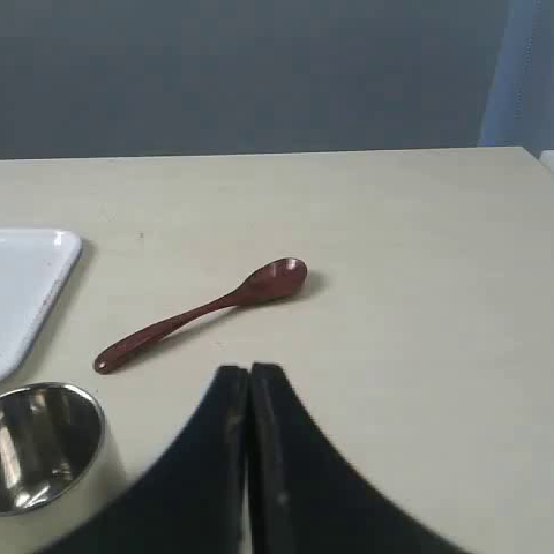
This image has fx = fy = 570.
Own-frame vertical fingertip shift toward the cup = down
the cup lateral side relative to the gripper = left
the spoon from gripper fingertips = 33 cm
